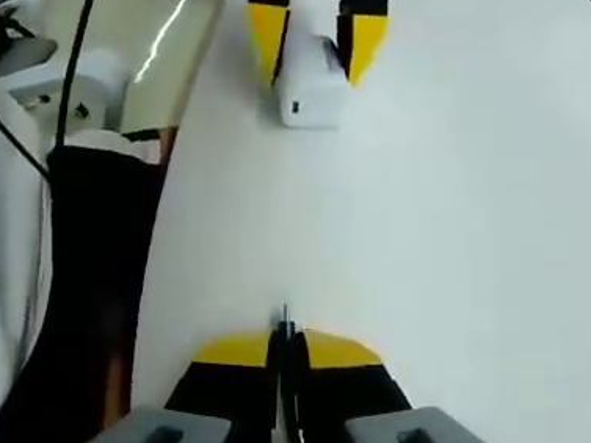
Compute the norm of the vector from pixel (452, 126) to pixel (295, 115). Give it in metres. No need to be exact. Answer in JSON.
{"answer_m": 0.11}
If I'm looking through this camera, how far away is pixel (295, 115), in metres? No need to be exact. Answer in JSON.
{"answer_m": 0.17}
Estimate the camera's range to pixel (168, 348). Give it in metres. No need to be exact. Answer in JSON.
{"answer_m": 0.12}
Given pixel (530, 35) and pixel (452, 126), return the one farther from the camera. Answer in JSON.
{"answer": "pixel (530, 35)"}
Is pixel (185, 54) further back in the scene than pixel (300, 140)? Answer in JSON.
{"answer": true}
